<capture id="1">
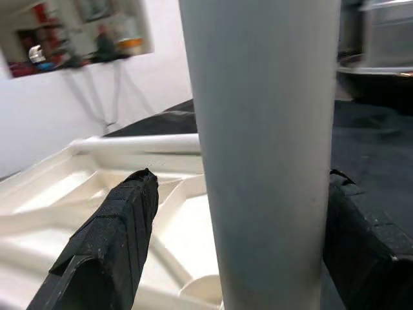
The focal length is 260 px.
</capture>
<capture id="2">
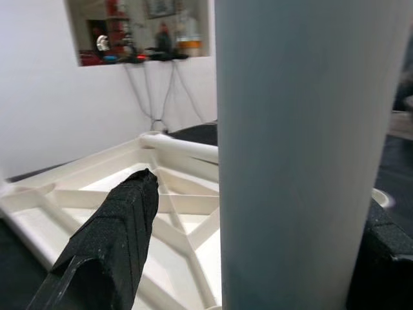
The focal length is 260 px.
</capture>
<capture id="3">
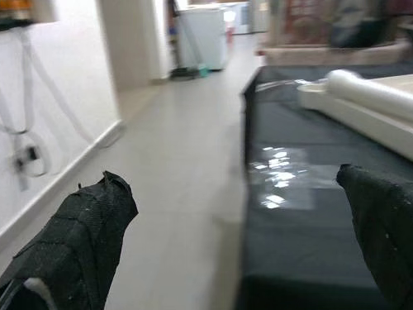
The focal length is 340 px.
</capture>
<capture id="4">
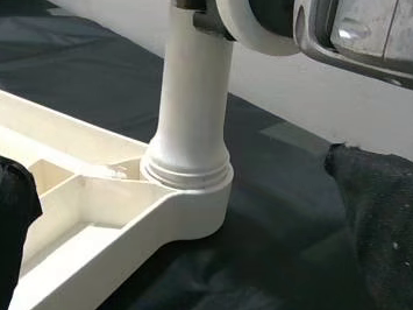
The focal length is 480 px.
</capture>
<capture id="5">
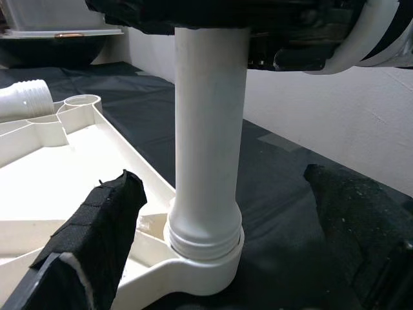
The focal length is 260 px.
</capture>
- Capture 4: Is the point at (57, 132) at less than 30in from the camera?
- yep
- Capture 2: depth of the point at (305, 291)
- 2.4in from the camera.
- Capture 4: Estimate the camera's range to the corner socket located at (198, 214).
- 11.4in.
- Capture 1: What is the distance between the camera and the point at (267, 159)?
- Estimated at 2.5in.
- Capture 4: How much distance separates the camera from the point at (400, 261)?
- Looks like 3.3in.
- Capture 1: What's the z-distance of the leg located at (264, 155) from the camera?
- 2.5in from the camera.
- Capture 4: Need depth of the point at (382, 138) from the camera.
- It's about 15.8in away.
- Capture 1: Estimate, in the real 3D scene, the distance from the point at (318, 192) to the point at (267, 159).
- Just about 0.7in.
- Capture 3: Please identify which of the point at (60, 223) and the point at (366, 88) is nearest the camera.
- The point at (60, 223), it seems.
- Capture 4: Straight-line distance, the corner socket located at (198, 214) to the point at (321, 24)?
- That's roughly 6.3in.
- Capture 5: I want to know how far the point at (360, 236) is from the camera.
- Roughly 2.8in from the viewpoint.
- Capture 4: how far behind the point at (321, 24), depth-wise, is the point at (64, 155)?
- 7.6in more distance.
